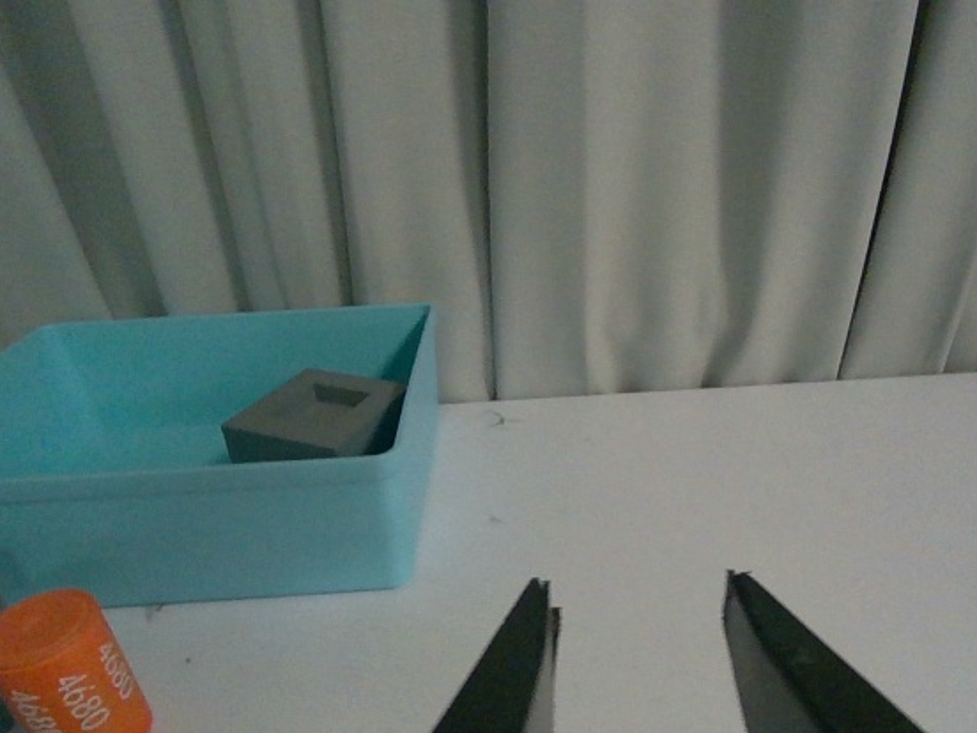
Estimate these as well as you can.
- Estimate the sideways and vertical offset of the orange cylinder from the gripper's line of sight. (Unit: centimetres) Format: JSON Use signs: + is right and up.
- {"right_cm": -22.3, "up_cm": -16.9}
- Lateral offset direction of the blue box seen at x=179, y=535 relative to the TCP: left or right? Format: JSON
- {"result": "left"}
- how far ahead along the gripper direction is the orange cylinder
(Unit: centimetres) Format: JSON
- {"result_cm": 13.5}
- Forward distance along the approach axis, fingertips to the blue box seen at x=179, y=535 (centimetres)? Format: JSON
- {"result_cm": 24.5}
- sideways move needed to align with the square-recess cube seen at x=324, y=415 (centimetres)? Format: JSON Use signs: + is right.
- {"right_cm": -15.9}
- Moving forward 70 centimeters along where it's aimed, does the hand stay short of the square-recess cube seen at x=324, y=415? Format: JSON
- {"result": false}
